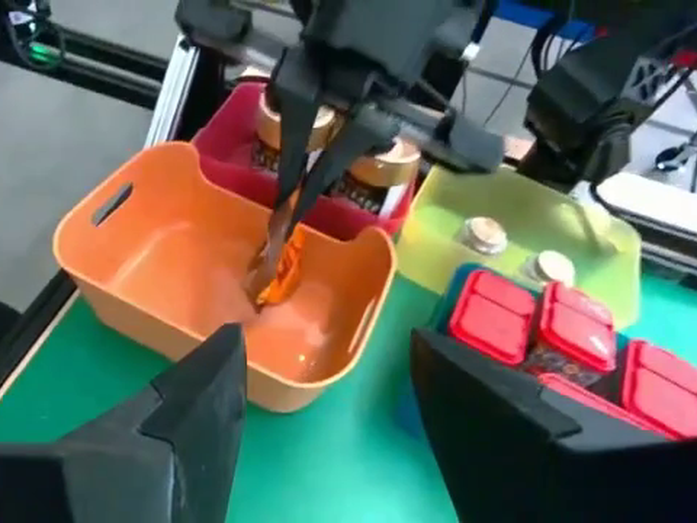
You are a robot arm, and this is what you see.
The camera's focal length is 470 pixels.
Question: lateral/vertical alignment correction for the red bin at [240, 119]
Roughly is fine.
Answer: left: 54 mm and up: 29 mm

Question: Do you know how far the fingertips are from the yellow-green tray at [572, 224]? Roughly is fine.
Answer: 417 mm

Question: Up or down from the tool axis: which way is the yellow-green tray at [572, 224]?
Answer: down

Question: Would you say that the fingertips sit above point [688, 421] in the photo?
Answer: yes

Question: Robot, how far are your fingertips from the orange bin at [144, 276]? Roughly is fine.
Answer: 290 mm

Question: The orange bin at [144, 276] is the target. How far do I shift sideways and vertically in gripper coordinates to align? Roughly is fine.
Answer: left: 125 mm and down: 84 mm

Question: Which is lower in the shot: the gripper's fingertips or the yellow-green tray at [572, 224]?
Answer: the gripper's fingertips

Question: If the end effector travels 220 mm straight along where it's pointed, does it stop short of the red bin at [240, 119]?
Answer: yes

